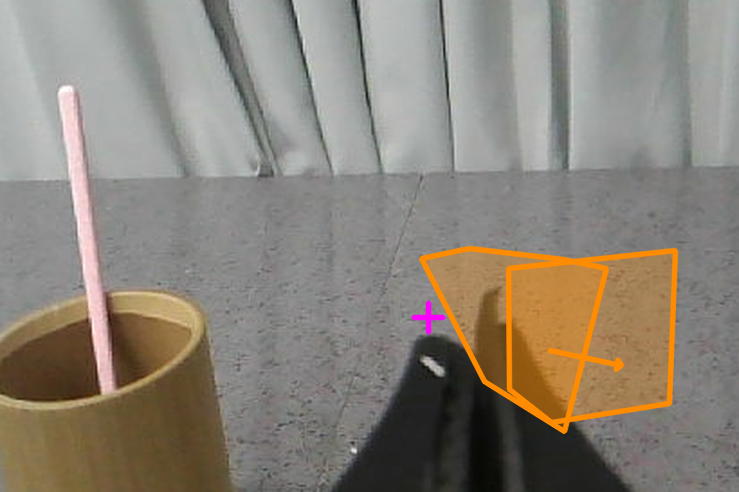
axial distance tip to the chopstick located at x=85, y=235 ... 23 cm.
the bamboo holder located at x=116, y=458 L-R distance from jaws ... Left: 12 cm.
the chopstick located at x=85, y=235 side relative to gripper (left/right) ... Left.
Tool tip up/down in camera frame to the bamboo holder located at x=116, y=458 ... Down.
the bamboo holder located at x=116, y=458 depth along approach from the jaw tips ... 15 cm.
